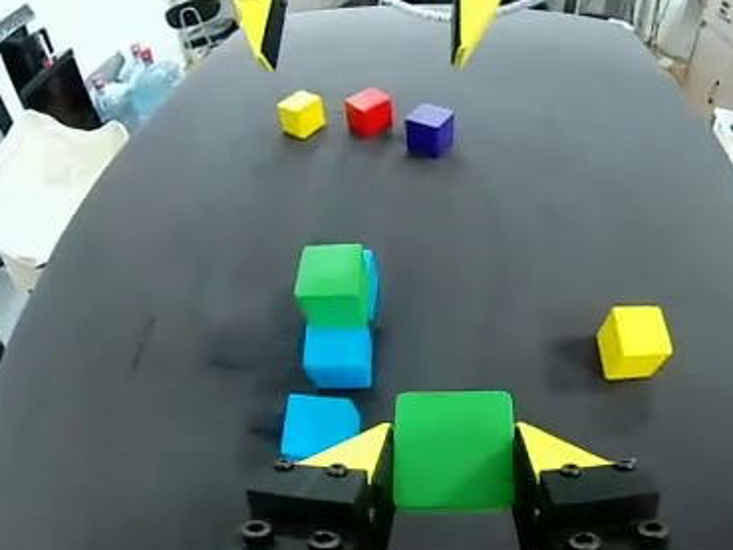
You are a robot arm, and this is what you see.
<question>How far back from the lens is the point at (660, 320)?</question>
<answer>18 cm</answer>
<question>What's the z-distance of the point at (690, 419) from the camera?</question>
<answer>17 cm</answer>
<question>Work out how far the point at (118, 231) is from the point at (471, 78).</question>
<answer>40 cm</answer>
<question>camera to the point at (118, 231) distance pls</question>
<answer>34 cm</answer>
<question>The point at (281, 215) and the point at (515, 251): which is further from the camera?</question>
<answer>the point at (281, 215)</answer>
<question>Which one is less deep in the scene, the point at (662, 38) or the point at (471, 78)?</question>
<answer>the point at (471, 78)</answer>
